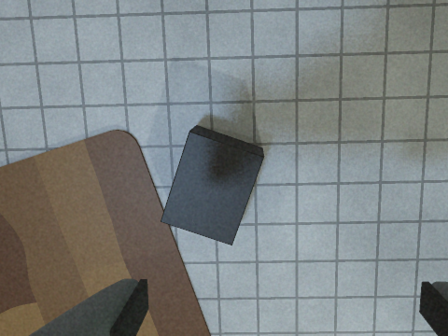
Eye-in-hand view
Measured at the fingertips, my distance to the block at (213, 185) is 9.0 cm.
